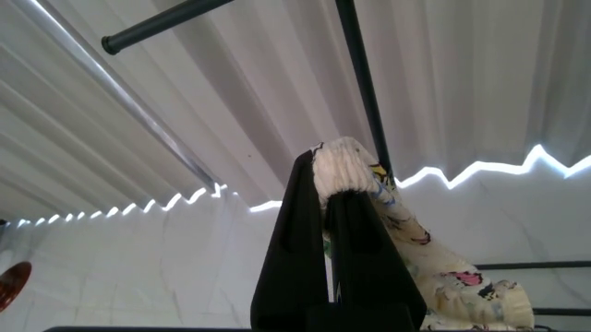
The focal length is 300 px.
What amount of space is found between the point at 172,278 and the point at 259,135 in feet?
2.837

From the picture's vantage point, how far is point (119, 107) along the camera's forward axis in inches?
49.79

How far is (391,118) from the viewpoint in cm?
114.1

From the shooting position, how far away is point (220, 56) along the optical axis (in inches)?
39.47

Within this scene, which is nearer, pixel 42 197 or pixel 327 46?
pixel 327 46

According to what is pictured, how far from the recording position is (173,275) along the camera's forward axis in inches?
59.60

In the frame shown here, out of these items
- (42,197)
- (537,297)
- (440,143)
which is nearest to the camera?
(537,297)

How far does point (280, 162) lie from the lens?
4.733 feet

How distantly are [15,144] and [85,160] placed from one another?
0.331 meters

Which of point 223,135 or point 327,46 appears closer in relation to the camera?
point 327,46

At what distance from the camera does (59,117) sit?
131.2 cm

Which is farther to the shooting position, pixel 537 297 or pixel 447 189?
pixel 447 189

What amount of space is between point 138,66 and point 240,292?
3.302ft

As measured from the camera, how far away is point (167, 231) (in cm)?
170.7

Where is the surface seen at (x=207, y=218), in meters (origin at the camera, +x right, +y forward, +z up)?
(-0.476, 1.653, -0.277)

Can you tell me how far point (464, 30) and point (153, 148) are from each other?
4.474ft

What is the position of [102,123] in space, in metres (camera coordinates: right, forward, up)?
(-0.854, 1.332, 0.201)

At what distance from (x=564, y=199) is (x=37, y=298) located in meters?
2.702

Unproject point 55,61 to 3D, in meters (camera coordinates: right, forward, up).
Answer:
(-0.869, 1.082, 0.390)

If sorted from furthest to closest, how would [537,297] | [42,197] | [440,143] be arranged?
[42,197] → [440,143] → [537,297]

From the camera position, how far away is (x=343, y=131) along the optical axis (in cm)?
121.8

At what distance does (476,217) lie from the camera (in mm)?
1155

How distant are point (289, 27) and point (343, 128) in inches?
18.43
